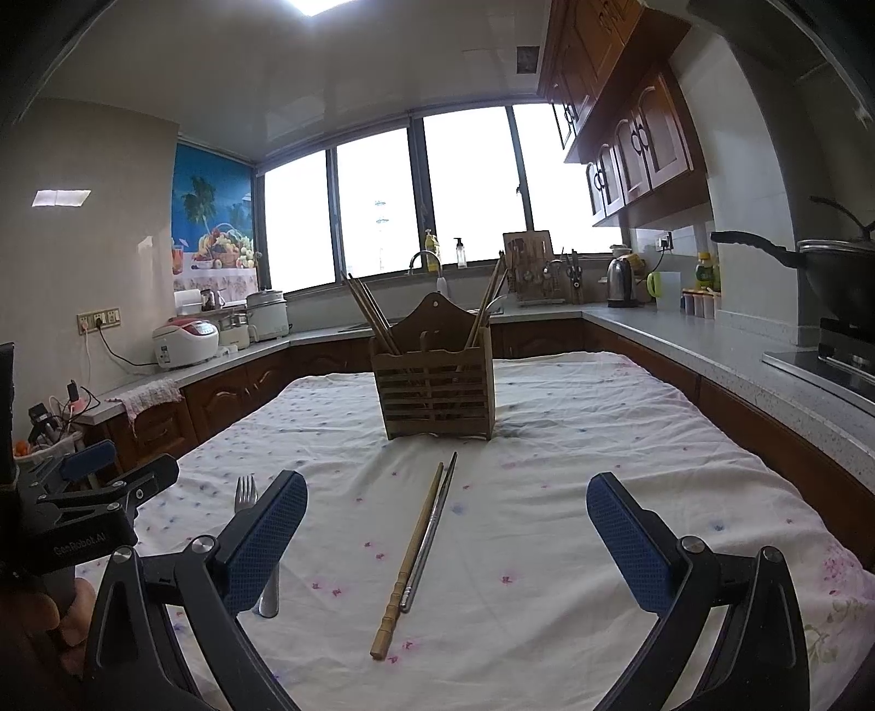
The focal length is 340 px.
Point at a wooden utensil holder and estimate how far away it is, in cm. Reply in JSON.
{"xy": [438, 388], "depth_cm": 39.3}
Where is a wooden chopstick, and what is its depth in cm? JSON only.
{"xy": [387, 628], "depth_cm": 15.0}
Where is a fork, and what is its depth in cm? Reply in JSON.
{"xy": [247, 495], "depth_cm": 30.5}
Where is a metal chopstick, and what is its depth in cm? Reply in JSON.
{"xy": [448, 477], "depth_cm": 31.9}
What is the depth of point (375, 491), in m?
0.306
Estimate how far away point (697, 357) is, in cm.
42.6
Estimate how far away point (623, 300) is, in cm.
126.3
